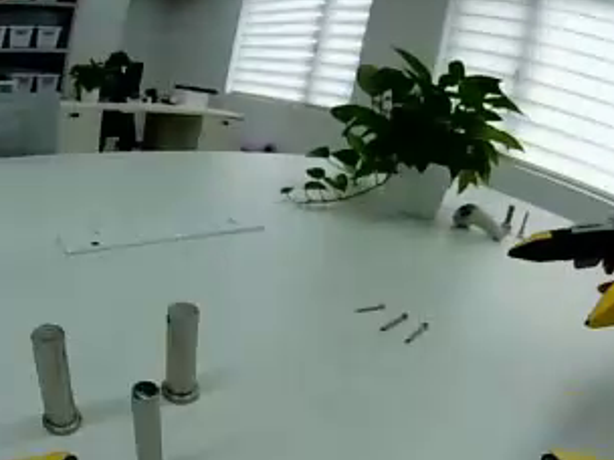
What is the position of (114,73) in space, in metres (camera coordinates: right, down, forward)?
(-1.511, -1.276, 2.988)

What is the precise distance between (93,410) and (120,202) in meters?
0.454

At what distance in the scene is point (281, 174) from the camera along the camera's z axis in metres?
1.083

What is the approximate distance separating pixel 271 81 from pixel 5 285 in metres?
3.682

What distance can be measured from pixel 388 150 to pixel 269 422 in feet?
2.244

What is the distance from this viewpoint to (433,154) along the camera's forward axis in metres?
0.817

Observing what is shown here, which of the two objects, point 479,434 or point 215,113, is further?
point 215,113

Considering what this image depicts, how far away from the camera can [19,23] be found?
139.02 inches

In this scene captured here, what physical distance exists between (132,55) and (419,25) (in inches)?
144.19

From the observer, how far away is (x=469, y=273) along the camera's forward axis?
62.0 centimetres

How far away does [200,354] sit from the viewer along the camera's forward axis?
30.5 centimetres

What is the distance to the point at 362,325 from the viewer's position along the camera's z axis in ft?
1.308

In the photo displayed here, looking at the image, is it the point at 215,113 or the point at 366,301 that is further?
the point at 215,113

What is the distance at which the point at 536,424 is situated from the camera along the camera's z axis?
0.284 metres

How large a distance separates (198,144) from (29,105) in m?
2.379

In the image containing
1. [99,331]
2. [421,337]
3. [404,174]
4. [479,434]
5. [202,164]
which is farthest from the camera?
[202,164]

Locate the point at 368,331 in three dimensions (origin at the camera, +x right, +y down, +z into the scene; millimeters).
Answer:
(58, 95, 391)

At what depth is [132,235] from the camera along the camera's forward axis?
19.84 inches

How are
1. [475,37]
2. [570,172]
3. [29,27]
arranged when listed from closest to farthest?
[570,172]
[475,37]
[29,27]

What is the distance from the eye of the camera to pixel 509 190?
88.88 inches

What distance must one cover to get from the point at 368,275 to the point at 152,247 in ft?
0.874

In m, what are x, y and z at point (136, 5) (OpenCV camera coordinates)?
(-2.097, -2.877, 4.519)

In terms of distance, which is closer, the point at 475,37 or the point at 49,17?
the point at 475,37
